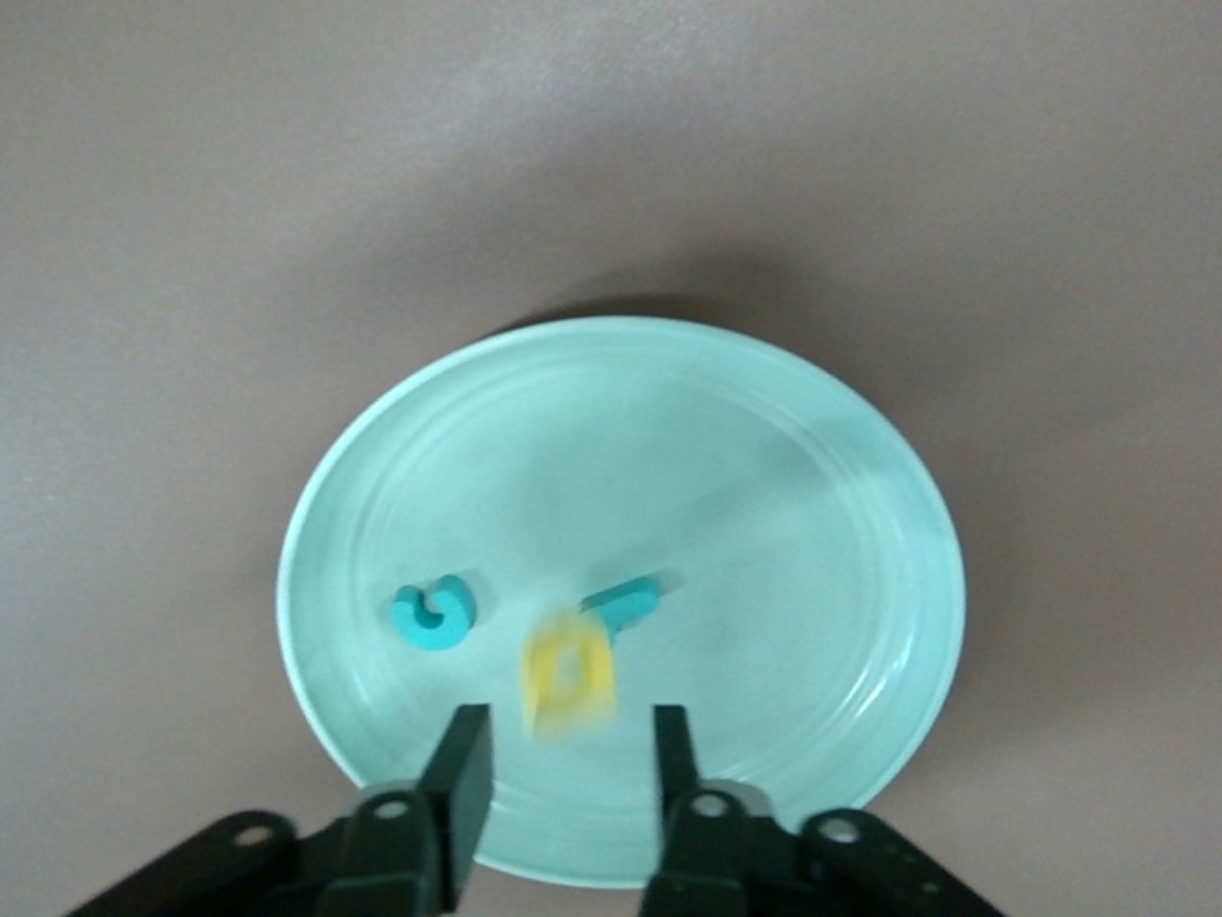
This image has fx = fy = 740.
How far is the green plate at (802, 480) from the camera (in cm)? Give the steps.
Real span ≈ 19.3 cm
Edge pixels: (303, 708), (931, 479)
Span in pixels = √((931 − 303)² + (708 − 479)²) = 668 px
Depth = focal length × real span / span in pixels = 740 × 19.3 / 668 = 21.4 cm
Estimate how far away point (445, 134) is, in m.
0.186
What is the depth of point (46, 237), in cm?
19.6
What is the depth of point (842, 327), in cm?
20.4
